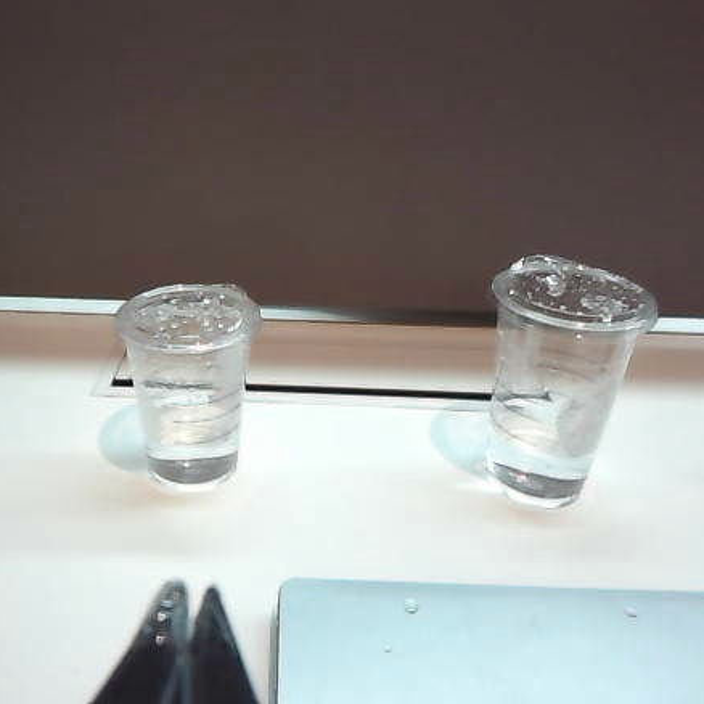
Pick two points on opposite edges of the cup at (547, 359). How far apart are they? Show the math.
Actual size ≈ 15.7 cm
Opposite edges: (495, 481), (588, 267)
Apparent size = √((588 - 495)² + (481 - 267)²) = 233 px
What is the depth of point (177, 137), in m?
0.65
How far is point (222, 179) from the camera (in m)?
0.67
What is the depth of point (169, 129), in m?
0.65
